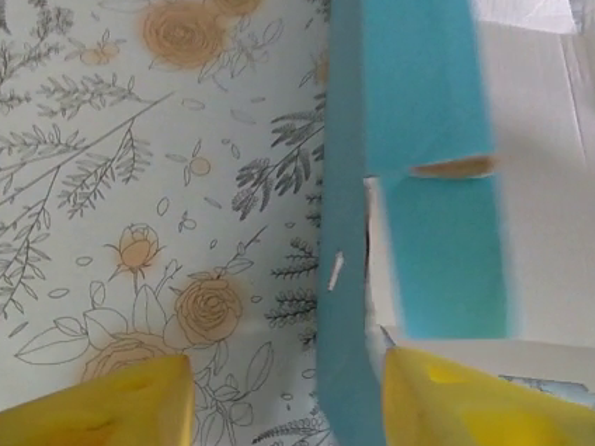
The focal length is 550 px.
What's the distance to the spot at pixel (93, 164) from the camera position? 0.236 metres
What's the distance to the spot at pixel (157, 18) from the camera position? 0.273 metres
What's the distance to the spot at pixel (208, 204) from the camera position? 0.243 metres
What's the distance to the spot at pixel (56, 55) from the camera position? 0.251 metres
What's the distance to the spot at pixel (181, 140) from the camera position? 0.251 metres
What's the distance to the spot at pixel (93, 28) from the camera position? 0.262 metres
